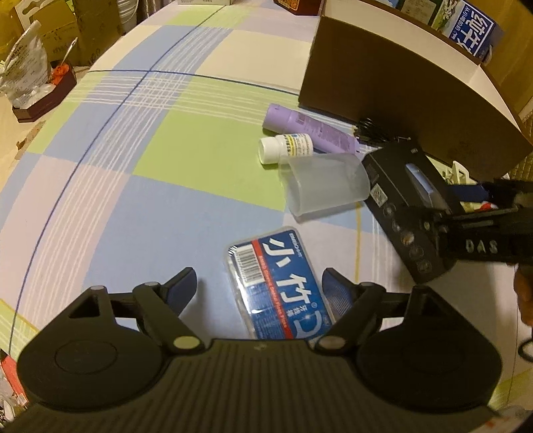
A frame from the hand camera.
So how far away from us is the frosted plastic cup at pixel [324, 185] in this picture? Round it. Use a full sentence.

The estimated depth of the frosted plastic cup at pixel [324, 185] from the camera is 7 inches.

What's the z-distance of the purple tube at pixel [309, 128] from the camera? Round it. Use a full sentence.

The purple tube at pixel [309, 128] has a depth from the camera of 9 inches.

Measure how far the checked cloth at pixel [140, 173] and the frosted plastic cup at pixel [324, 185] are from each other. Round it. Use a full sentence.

The Euclidean distance from the checked cloth at pixel [140, 173] to the frosted plastic cup at pixel [324, 185] measures 6 inches.

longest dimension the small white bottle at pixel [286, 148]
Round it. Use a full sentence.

The real-world length of the small white bottle at pixel [286, 148] comes to approximately 2 inches.

